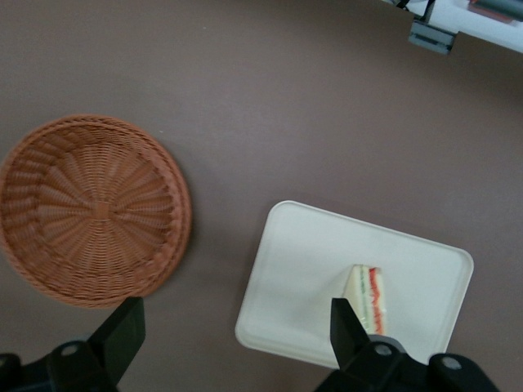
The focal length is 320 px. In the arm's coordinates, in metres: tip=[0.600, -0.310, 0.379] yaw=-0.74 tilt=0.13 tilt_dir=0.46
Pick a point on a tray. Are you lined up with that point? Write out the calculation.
Tray: pixel (303, 269)
Going straight down, the gripper lands at: (245, 221)
Gap right in the image: about 0.098 m
Gap up in the image: about -0.087 m
Image right, in the arm's axes = (cos(yaw), sin(yaw)) = (cos(-0.74), sin(-0.74)) = (0.738, -0.674)
Image up, in the arm's axes = (-sin(yaw), cos(yaw)) = (0.674, 0.738)
Move = gap right * image right + gap up * image up = 0.098 * (0.738, -0.674) + (-0.087) * (0.674, 0.738) = (0.014, -0.130) m
New position = tip + move = (0.600, -0.310) + (0.014, -0.130) = (0.614, -0.440) m
Length of the move = sqrt(0.014^2 + (-0.130)^2) = 0.131 m
Lined up (within 0.02 m)? 0.131 >= 0.02, so no
